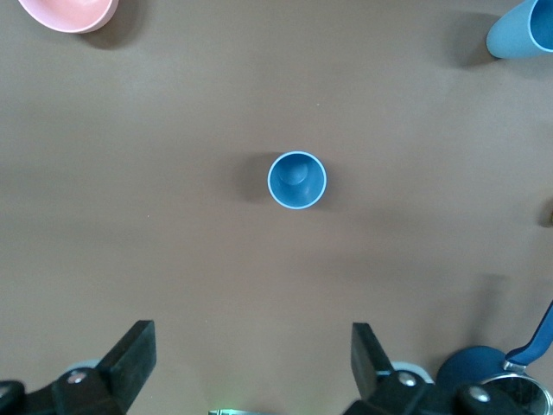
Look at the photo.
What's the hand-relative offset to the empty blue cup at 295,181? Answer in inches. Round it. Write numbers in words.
Right by two inches, up by two inches and forward by sixteen inches.

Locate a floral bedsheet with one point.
Can't see any floral bedsheet.

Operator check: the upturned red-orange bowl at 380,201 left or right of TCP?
Not visible.

